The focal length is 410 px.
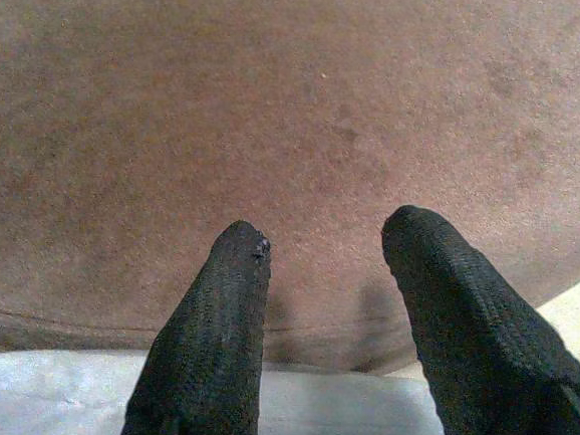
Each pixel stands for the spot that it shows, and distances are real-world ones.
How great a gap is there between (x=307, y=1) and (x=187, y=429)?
28.6 centimetres

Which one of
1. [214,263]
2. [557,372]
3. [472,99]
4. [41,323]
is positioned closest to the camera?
[557,372]

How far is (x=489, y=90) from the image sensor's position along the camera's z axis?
0.254 meters

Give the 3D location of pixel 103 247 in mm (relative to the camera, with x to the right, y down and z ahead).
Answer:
(-91, 15, 201)

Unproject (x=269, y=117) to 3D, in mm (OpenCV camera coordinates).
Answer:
(-11, -56, 227)

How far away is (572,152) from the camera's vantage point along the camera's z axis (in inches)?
9.26

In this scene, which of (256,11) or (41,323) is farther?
(256,11)

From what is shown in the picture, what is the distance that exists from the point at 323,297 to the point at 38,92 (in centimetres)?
19.2

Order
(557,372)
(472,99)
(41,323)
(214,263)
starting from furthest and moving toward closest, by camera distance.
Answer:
(472,99) → (41,323) → (214,263) → (557,372)

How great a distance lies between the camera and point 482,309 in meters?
0.064

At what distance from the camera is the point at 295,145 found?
22.1cm

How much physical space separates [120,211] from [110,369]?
0.075m

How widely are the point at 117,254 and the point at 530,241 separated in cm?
21.2

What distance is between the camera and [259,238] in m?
0.099

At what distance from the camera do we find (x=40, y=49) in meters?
0.243

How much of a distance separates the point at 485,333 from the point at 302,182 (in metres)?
0.159

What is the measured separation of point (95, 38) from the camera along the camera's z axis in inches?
9.75

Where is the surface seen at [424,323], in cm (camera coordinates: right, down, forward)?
(2.6, 2.1, 7.9)

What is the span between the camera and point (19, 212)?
0.205 m

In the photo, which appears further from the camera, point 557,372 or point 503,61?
point 503,61

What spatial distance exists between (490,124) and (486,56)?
0.054 metres

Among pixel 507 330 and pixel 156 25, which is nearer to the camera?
pixel 507 330

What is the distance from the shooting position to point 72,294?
199 millimetres
